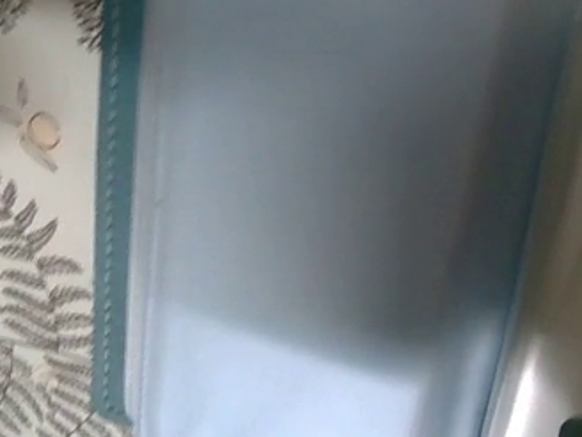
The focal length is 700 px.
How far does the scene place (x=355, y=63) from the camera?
9.8 cm

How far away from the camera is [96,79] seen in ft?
0.462

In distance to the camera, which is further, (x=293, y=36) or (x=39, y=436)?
(x=39, y=436)

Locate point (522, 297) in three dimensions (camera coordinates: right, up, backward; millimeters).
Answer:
(37, -13, -106)

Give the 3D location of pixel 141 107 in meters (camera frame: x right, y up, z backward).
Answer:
(-0.026, 0.020, -0.128)

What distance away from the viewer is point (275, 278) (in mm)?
115

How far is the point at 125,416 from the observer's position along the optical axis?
6.40 inches

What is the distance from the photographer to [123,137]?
0.463 feet

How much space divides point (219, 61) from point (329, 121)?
0.067 ft

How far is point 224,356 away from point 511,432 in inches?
2.03

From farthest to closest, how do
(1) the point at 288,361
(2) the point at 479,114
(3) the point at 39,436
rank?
(3) the point at 39,436
(1) the point at 288,361
(2) the point at 479,114

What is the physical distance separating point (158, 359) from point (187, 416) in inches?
0.47

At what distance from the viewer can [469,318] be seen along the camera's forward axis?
10.6cm

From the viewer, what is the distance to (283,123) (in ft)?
0.349

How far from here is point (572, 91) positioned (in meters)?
0.096

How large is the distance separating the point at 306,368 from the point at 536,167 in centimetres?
5.0

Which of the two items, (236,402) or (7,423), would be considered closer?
(236,402)

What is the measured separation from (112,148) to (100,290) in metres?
0.032

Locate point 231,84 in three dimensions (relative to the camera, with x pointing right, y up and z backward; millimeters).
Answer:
(-9, 21, -109)

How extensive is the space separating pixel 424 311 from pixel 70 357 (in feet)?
0.306

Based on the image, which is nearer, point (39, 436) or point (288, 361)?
point (288, 361)

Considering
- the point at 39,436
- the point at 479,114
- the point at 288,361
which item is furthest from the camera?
the point at 39,436

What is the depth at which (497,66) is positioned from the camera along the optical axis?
0.299 feet
